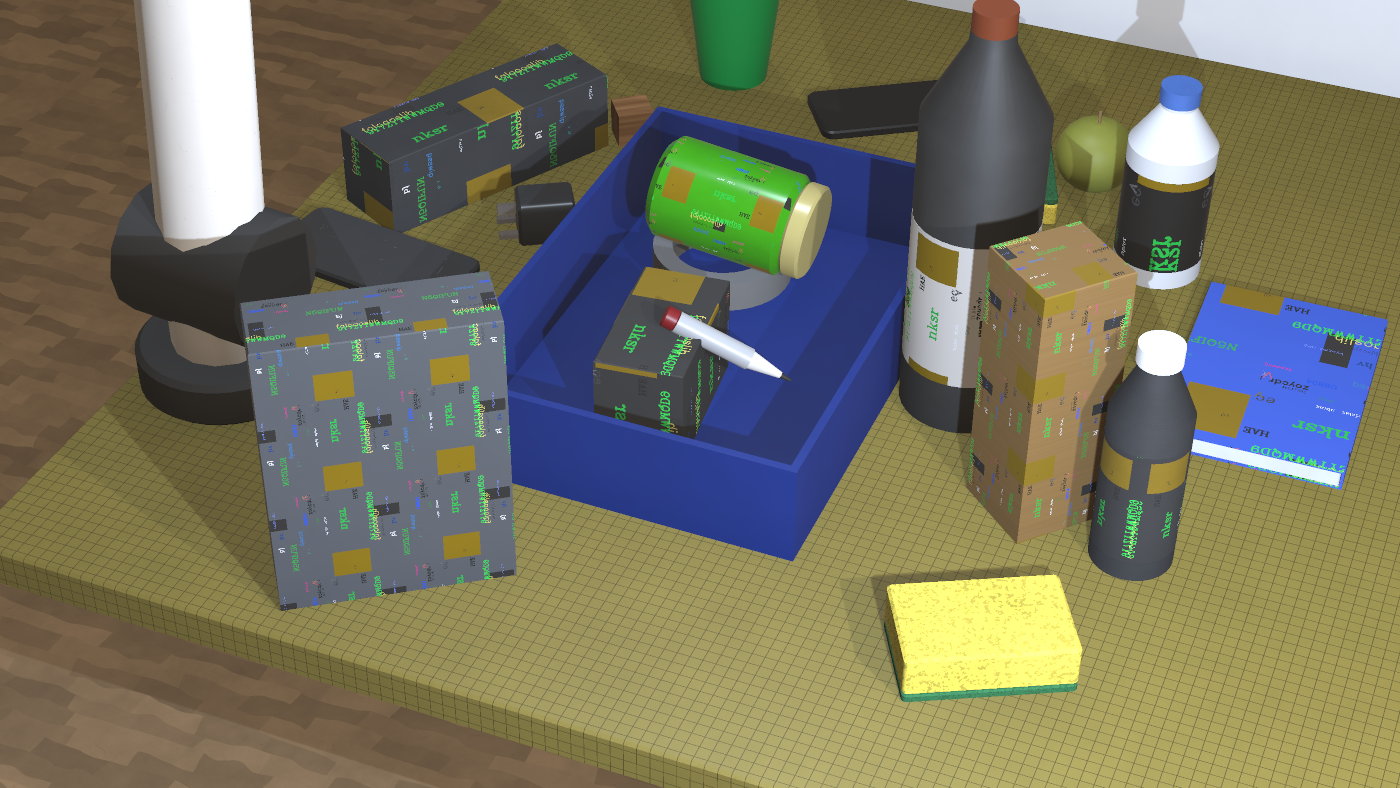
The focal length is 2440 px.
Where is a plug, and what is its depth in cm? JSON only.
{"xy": [535, 211], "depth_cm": 186.2}
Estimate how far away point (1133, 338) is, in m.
1.79
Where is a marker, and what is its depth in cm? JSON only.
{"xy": [718, 342], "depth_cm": 165.9}
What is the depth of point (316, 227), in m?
1.89
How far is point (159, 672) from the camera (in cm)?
281.5
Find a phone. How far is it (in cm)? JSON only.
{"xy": [868, 109], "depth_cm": 203.5}
